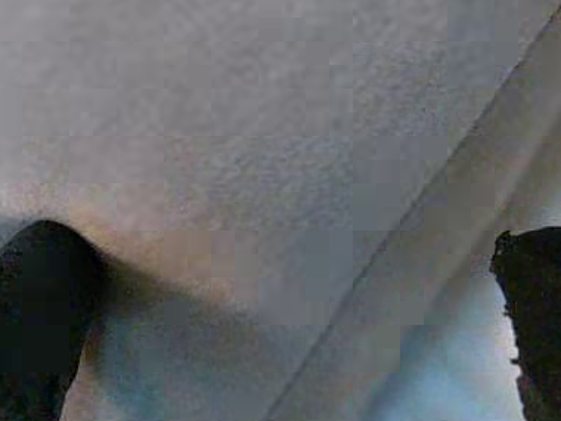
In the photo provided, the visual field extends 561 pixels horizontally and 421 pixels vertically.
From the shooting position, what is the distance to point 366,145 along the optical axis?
0.290 ft

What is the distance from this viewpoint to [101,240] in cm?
9.0

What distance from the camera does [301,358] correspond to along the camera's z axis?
4.23 inches

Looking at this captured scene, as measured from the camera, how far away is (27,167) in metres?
0.088

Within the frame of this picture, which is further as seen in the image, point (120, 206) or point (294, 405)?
point (294, 405)

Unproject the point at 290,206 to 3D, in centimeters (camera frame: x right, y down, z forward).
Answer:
(0.1, -0.1, 8.9)

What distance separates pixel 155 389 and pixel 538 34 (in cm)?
8.4

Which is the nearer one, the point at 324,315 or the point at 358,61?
the point at 358,61

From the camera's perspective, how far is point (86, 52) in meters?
0.083

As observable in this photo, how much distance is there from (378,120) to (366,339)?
4.6 cm

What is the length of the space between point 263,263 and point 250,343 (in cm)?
1.6

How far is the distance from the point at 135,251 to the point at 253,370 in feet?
0.101

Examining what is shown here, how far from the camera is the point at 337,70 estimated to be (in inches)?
3.25

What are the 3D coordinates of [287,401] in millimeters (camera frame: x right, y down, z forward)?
(1, 36, 113)

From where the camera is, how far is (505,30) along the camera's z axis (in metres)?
0.090

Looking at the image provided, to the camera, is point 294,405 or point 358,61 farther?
point 294,405

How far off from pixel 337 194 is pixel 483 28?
0.032 meters

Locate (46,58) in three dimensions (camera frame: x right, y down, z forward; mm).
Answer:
(-33, -22, 84)

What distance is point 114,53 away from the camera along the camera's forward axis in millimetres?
83

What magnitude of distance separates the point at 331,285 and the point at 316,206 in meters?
0.017

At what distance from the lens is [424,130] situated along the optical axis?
0.092 metres
